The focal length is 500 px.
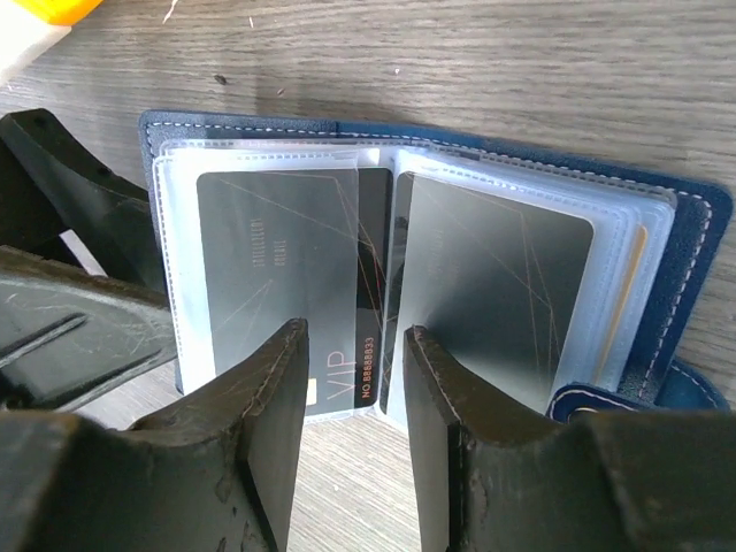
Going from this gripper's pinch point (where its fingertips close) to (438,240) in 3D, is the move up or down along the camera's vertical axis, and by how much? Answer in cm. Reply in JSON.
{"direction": "up", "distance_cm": 2.7}

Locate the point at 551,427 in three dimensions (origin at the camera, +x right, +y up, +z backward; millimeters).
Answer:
(27, -22, -73)

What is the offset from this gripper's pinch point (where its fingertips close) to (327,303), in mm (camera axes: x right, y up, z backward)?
(-8, 9, -1)

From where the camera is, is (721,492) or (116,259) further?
(116,259)

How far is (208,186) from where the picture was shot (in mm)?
127

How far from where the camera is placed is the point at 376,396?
0.17 m

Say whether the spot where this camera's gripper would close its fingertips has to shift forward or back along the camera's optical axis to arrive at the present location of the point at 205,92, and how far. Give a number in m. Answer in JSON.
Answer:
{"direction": "forward", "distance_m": 0.043}

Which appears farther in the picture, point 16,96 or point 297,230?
point 16,96

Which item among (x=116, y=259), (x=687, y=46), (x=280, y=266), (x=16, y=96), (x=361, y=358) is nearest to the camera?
(x=687, y=46)

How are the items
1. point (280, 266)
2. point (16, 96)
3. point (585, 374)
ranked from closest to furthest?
point (585, 374), point (280, 266), point (16, 96)

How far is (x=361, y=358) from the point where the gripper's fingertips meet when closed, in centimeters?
1.8

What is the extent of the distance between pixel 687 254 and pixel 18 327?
18.5 centimetres

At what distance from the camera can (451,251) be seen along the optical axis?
5.21 inches

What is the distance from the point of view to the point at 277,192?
0.13m

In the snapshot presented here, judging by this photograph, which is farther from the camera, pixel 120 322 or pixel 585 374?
pixel 120 322

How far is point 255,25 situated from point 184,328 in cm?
10.3

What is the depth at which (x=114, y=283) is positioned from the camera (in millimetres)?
149

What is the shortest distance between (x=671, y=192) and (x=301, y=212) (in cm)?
8.9

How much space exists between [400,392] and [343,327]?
32 millimetres

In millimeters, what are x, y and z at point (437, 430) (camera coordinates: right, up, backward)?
(11, -25, -80)

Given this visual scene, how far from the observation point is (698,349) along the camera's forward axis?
117mm

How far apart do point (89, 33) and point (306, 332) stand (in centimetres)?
19.3

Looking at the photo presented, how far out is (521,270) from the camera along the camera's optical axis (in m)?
0.12

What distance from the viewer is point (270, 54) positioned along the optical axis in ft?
0.55

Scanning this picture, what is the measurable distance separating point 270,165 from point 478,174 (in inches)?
2.08

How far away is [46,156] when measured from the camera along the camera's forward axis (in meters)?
0.19

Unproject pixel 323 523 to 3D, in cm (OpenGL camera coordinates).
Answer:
(-2.2, -12.4, -24.7)
